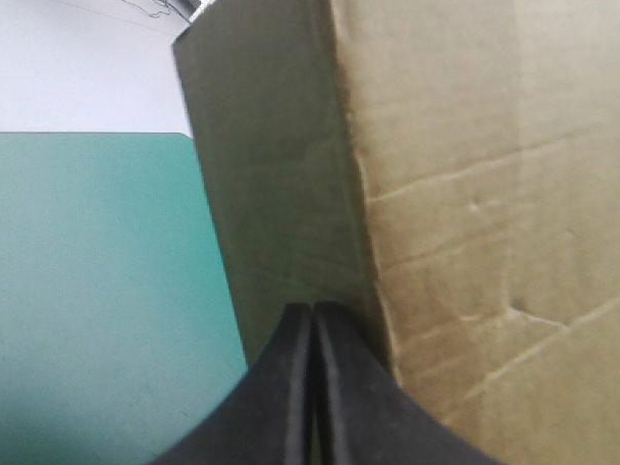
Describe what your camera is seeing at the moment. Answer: A creased brown cardboard object, like a box, fills the right side of the view at a tilt, with one face in shadow and the other brighter. Behind it to the left is a plain teal surface with a pale area above it. A dark, blurry shape pokes up from the bottom edge of the picture.
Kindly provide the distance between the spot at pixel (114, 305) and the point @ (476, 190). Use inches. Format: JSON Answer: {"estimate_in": 16}
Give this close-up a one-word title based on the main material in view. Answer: Cardboard
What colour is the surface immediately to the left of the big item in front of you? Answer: Teal green
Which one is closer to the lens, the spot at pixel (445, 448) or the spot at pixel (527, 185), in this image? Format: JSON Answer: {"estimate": "spot at pixel (445, 448)"}
